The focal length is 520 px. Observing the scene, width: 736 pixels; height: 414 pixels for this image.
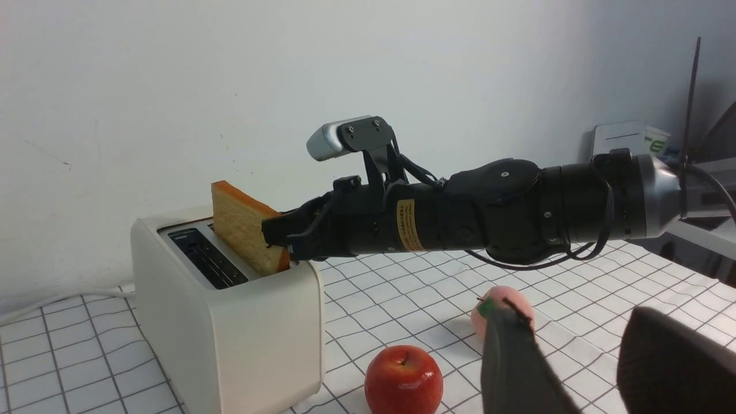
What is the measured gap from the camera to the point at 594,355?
0.649 m

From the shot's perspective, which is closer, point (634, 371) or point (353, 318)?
point (634, 371)

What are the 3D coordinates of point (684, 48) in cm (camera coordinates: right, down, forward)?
(80.2, -42.4, 133.7)

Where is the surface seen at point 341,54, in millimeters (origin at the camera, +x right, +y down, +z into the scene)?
(-48, -248, 808)

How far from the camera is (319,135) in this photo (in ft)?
1.272

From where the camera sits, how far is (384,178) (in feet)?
1.341

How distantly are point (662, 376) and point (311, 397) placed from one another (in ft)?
1.634

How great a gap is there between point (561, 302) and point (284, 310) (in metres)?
0.458

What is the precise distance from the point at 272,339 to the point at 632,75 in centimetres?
115.6

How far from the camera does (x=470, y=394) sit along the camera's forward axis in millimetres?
573

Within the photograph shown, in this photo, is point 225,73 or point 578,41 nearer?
point 225,73

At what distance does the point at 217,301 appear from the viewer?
435 mm

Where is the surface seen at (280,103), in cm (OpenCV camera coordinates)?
(-13.9, -16.6, 78.6)

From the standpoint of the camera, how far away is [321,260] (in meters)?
0.421

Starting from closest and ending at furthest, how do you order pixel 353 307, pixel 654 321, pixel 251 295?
pixel 654 321 < pixel 251 295 < pixel 353 307

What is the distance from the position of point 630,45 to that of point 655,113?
282mm

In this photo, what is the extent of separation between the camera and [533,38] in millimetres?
1020

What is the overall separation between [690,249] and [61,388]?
3.748 ft

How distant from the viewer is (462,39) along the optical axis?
0.927 metres

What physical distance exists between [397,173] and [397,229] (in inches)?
2.08

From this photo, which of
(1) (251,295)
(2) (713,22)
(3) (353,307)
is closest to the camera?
(1) (251,295)

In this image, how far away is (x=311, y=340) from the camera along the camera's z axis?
0.499m

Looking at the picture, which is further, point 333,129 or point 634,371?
point 333,129
